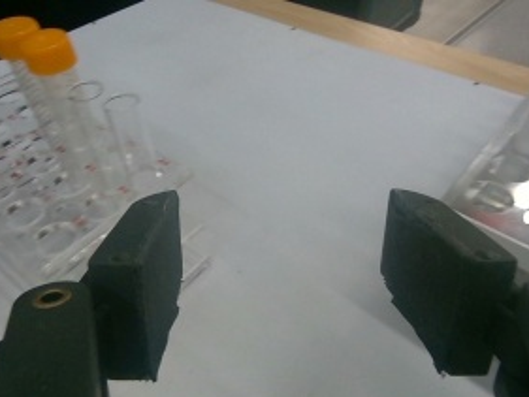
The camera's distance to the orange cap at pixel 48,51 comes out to seven inches.
